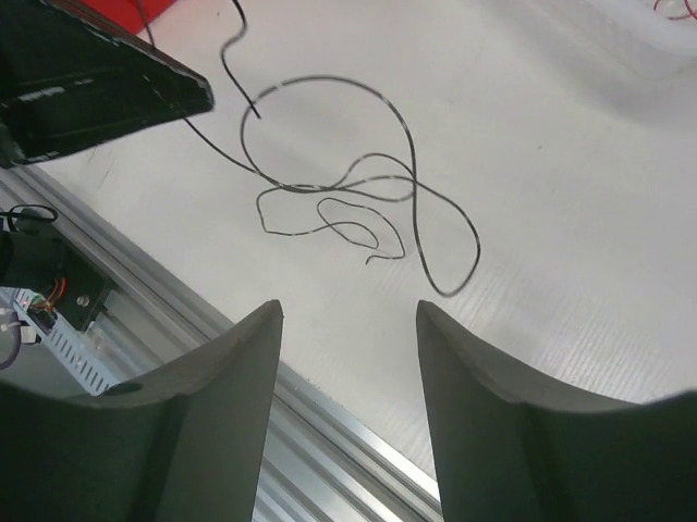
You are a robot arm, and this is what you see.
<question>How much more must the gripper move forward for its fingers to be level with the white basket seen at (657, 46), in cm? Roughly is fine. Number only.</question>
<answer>14</answer>
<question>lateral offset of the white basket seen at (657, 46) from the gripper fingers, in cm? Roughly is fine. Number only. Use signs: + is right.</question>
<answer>+16</answer>
